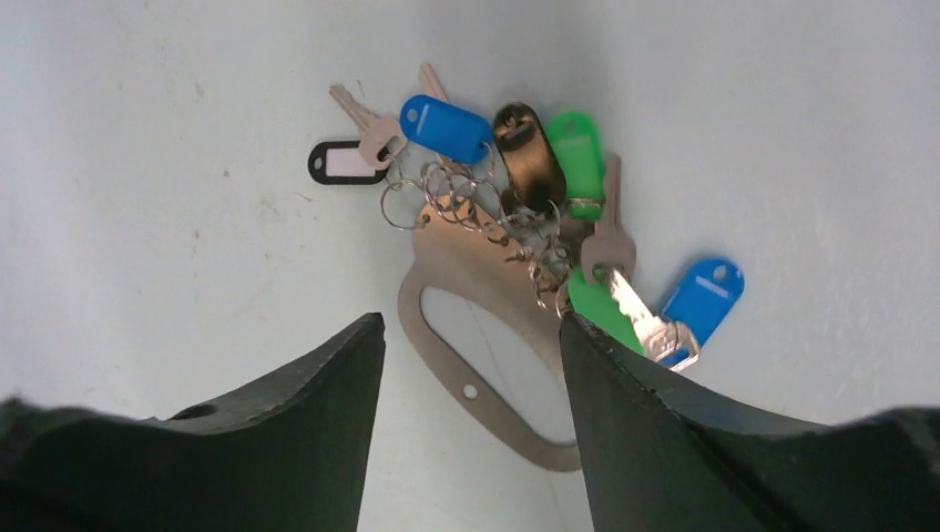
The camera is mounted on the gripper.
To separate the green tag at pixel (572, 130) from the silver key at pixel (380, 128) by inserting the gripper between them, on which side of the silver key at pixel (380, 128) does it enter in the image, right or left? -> Right.
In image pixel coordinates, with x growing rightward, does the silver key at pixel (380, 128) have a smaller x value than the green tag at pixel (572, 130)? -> Yes.
